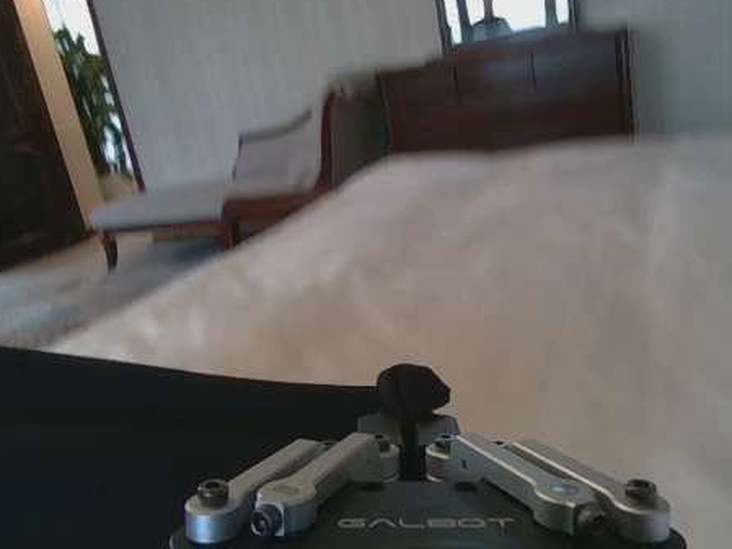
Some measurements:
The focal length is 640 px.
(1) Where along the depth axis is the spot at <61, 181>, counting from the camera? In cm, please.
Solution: Close to 483.3 cm.
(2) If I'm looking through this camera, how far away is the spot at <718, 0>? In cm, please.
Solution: 284.2 cm from the camera.
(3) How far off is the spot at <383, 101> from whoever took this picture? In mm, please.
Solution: It's about 3134 mm away.
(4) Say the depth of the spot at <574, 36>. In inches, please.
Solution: Estimated at 106.2 in.
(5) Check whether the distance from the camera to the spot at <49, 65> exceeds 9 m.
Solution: No
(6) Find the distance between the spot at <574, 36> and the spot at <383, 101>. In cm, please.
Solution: roughly 92.5 cm
